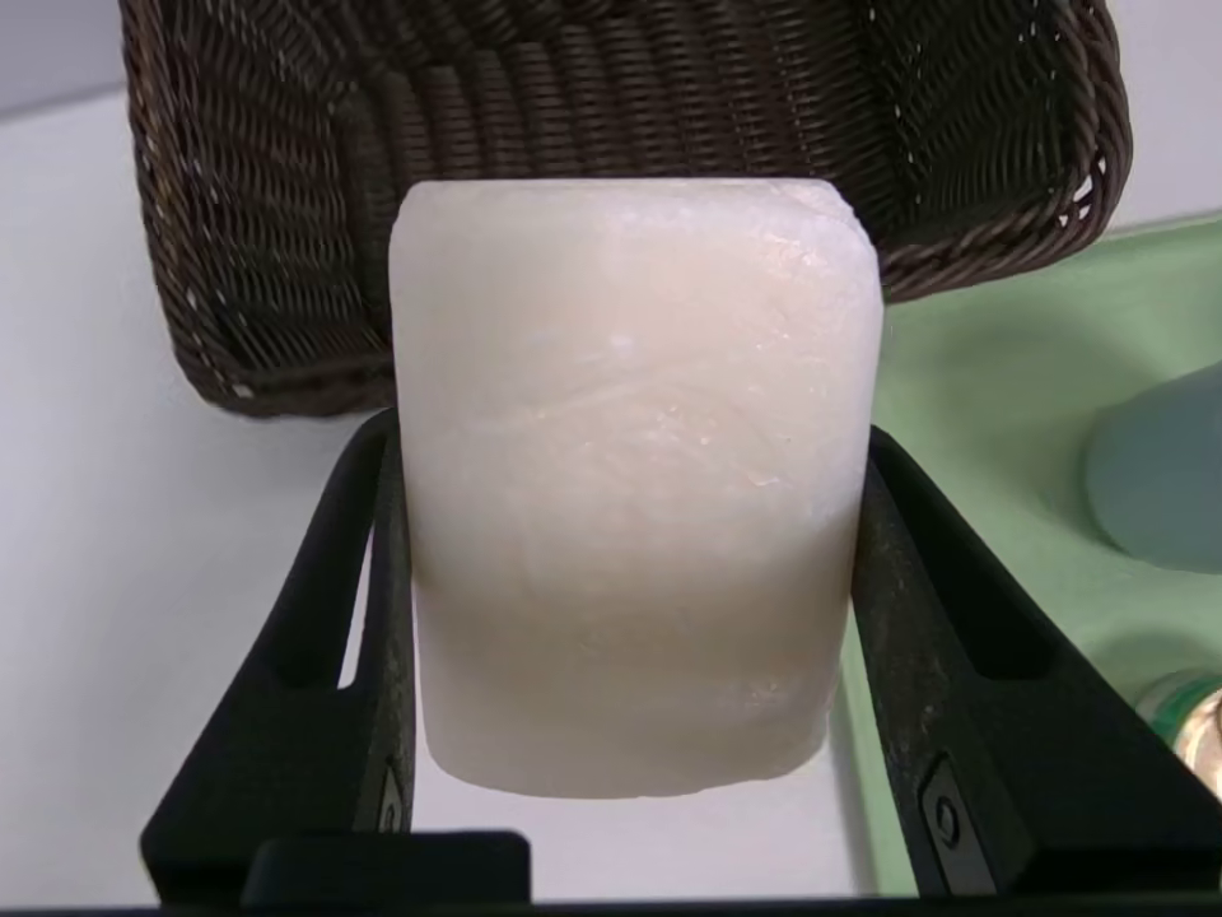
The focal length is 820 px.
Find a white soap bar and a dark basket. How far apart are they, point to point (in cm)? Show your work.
White soap bar: pixel (642, 316), depth ≈ 10.2 cm
Dark basket: pixel (941, 103), depth ≈ 30.1 cm
Offset across the image ≈ 17.3 cm
Depth offset = 30.1 − 10.2 = 19.9 cm
Total distance = √(offset across the image² + depth offset²) = √(17.3² + 19.9²) = 26.4 cm
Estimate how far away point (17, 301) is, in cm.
41.1
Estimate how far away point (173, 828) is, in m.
0.069
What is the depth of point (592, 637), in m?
0.114
